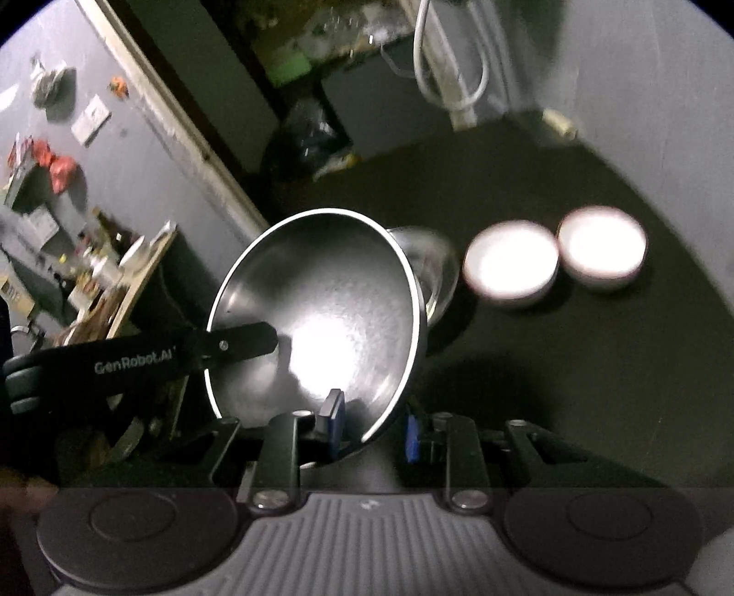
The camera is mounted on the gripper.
Input: What's the length of the vector from point <177, 526> to the mat at pixel <550, 389>? No need to be exact.
Output: Roughly 25 cm.
Input: whether the mat at pixel <550, 389> is farther from the viewer than point <436, 129>
Output: No.
Input: How far does the camera sit from point <660, 331>? No need to be exact.
Output: Roughly 20 cm.
Input: For this image, is the camera closer to point <177, 526> or not, when compared with point <126, 314>?
Output: Yes.
Input: Which one is closer to the lens, point <424, 86> or point <435, 254>, in this image?
Output: Point <435, 254>.
